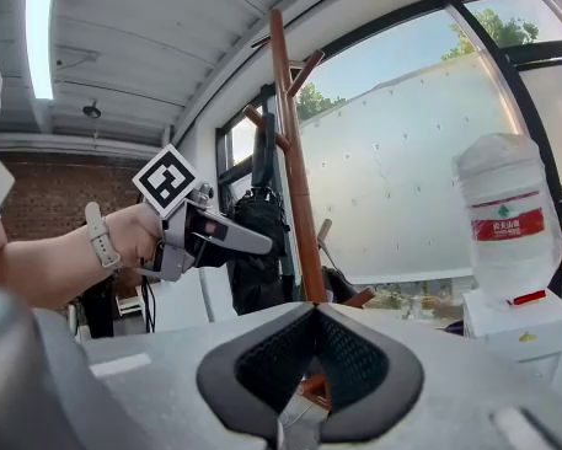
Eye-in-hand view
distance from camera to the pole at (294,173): 27.5 cm.
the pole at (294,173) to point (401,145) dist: 97.1 cm.
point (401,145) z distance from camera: 87.0 cm.
